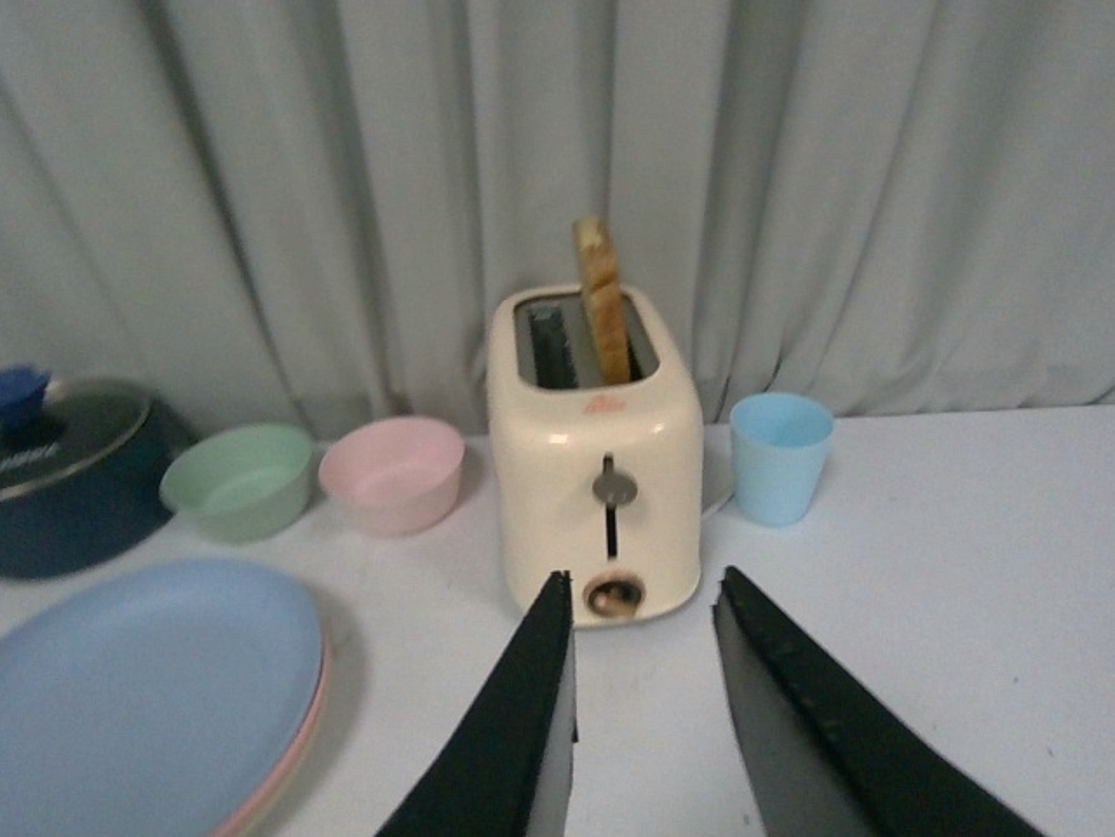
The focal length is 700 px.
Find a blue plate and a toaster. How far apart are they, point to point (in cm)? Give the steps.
Blue plate: at (157, 693), depth ≈ 43.4 cm
Toaster: at (598, 461), depth ≈ 38.6 cm
Gap in the image plane ≈ 31.3 cm
Depth gap = 43.4 - 38.6 = 4.8 cm
Distance = √(gap in the image plane² + depth gap²) = √(31.3² + 4.8²) = 31.7 cm
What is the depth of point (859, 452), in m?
0.614
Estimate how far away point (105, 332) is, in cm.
57.8
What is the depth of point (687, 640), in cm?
45.2
